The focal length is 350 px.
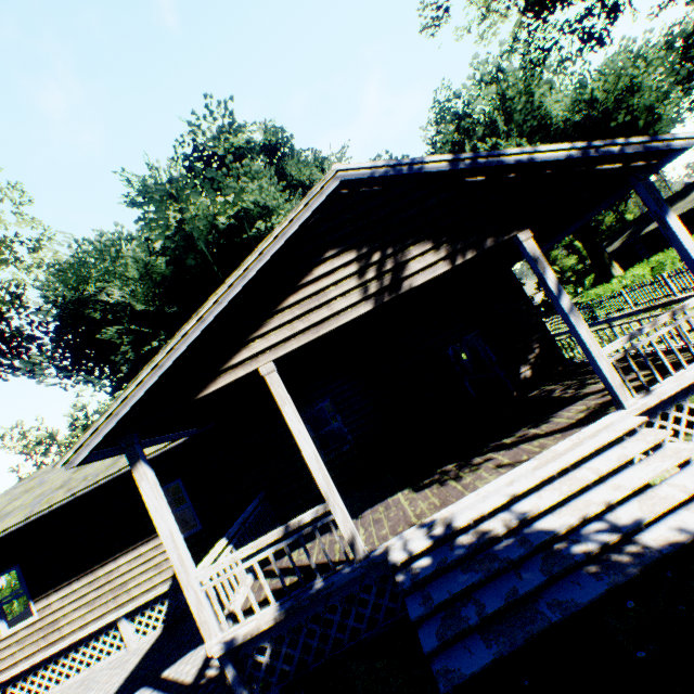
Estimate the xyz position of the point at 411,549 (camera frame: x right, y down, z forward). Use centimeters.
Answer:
(95, 298, 512)

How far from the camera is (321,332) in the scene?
5.82 meters

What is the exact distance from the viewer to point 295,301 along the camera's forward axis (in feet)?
19.3

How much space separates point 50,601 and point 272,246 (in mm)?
12095

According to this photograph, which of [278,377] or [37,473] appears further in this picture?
[37,473]

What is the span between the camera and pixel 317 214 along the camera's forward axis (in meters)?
6.10

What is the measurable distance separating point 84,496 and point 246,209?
48.0 ft

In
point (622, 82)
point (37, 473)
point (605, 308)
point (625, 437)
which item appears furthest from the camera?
point (622, 82)

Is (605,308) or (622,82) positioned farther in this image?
(622,82)

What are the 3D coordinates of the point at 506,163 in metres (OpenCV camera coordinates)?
(2.63, -3.02, 5.71)

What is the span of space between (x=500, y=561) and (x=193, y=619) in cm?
910

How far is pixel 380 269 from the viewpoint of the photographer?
5.98 meters

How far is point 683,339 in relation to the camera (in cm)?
594

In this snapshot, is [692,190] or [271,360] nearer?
[271,360]

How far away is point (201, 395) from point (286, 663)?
463cm

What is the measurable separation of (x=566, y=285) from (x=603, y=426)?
55.7 metres

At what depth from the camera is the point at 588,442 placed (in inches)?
215

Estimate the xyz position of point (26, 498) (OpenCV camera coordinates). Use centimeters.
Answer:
(-1015, 479, 1099)

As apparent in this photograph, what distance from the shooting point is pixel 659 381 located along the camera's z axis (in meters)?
5.84

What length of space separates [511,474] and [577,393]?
12.0 feet

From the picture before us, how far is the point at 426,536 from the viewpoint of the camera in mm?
5254

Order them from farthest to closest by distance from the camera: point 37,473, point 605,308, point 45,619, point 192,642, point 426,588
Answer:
point 605,308 → point 37,473 → point 45,619 → point 192,642 → point 426,588

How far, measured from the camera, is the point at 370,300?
5.90 metres
